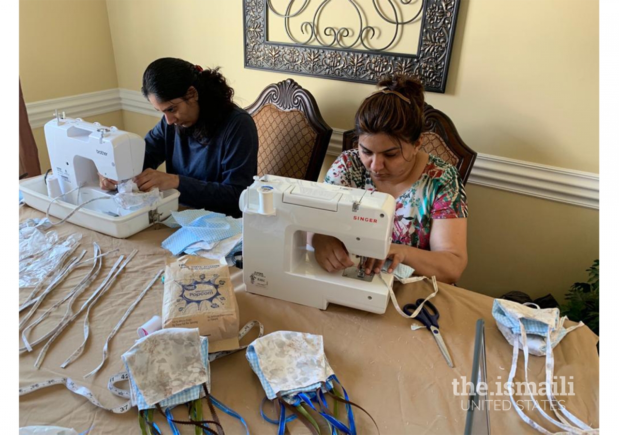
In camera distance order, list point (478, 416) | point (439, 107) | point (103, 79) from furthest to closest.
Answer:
point (103, 79) > point (439, 107) > point (478, 416)

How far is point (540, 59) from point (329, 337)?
1.39 m

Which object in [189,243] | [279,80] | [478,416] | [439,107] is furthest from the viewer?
[279,80]

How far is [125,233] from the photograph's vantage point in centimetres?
129

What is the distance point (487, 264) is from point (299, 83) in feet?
4.24

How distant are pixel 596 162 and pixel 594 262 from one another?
41cm

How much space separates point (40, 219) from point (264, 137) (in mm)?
1092

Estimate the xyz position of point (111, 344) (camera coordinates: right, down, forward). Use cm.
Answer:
(-43, 27, 91)

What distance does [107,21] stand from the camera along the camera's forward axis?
2.69 meters

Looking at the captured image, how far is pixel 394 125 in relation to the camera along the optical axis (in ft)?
4.11

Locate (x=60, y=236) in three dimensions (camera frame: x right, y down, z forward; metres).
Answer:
(-0.77, 0.06, 1.30)

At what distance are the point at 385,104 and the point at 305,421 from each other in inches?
35.7

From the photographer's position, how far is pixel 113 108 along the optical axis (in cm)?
289

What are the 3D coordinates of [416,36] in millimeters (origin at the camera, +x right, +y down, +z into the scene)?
(456, -777, 1799)

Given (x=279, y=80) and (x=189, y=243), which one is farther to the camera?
(x=279, y=80)

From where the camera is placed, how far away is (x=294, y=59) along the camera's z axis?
2113 mm

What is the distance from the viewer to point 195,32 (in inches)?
95.0

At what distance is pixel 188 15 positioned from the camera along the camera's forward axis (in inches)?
94.3

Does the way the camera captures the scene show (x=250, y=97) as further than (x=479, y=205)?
Yes

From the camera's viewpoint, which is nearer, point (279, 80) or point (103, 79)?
point (279, 80)

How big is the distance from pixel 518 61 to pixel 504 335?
1190mm

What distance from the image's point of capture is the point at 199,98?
1.66 metres

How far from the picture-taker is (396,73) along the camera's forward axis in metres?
1.87
